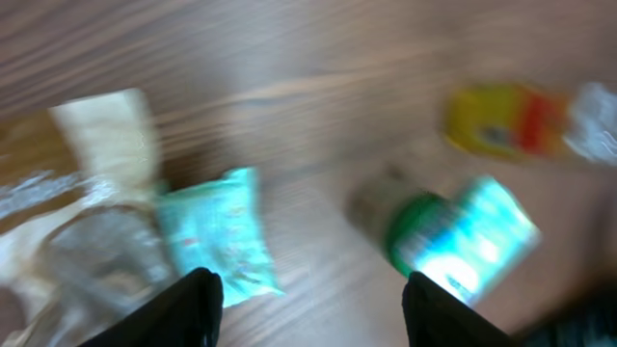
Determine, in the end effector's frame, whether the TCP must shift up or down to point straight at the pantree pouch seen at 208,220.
It's down in the gripper's frame.
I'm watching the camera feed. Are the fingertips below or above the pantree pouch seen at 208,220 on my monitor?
In the shot, the fingertips are below the pantree pouch seen at 208,220.
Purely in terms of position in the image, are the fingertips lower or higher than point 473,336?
The fingertips are higher in the image.
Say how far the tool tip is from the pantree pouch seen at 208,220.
I'd put it at 14.5 centimeters.
